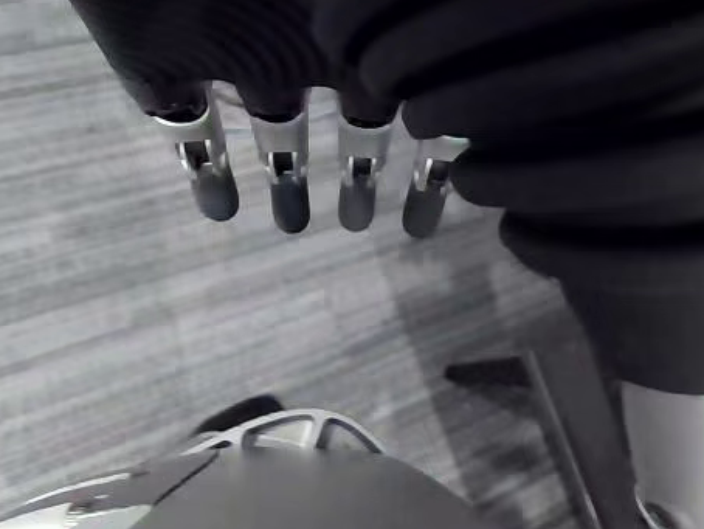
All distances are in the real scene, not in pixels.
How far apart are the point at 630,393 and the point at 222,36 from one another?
9.0 cm

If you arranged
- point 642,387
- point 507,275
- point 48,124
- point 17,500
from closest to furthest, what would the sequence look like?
point 642,387, point 17,500, point 48,124, point 507,275

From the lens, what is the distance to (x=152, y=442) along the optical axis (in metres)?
0.52

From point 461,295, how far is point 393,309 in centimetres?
11.0

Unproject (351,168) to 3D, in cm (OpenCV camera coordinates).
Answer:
(0.0, -3.1, 15.5)

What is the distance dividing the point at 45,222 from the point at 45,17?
26.4 cm

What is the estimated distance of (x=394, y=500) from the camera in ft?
0.30

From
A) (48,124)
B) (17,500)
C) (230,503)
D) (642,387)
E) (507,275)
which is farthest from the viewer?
(507,275)

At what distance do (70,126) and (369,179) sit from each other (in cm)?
56.6

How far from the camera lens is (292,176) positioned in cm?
16.1

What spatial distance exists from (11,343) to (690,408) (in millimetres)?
620

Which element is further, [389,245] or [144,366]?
[389,245]

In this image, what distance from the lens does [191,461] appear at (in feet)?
0.51

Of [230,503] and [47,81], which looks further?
[47,81]

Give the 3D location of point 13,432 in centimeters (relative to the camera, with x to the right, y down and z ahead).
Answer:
(-37.4, 18.5, 48.6)

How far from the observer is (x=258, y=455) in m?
0.15

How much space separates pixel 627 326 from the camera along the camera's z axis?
72 mm

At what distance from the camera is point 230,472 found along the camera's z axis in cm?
12.7

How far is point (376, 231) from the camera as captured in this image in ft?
2.19

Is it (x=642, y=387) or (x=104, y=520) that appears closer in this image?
(x=642, y=387)

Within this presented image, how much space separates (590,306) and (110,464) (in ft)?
1.90

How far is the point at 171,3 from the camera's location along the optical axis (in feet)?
0.22

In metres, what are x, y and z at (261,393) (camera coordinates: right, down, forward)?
(-0.114, 0.164, 0.571)
